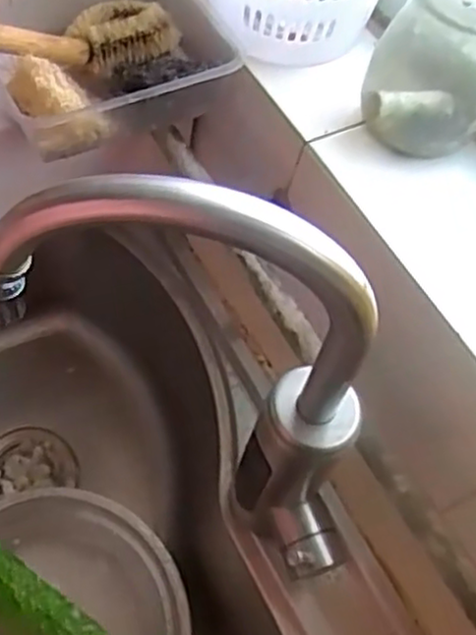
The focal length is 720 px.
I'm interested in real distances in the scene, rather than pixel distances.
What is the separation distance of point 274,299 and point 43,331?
420mm

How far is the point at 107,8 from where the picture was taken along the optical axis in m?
0.569

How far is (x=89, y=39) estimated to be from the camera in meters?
0.538

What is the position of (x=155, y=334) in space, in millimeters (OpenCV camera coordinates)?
(-99, 19, 849)

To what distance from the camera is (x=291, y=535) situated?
0.511 metres

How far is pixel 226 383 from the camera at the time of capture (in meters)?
0.652

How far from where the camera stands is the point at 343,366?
375 millimetres

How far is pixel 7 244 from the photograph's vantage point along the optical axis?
313 mm

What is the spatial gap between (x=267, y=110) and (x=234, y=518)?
0.328 meters

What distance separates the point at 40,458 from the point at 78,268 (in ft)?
0.724

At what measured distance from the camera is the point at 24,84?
0.512 metres

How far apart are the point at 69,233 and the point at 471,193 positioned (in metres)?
0.466

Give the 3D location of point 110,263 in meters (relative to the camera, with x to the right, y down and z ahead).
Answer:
(-0.152, -0.064, 0.834)

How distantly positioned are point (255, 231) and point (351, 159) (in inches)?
10.55

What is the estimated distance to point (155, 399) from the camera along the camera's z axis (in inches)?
33.67

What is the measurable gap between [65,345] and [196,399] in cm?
17.0

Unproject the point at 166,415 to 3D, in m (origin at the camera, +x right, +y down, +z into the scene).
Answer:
(-0.086, 0.112, 0.850)

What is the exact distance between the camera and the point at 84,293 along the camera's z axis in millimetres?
845
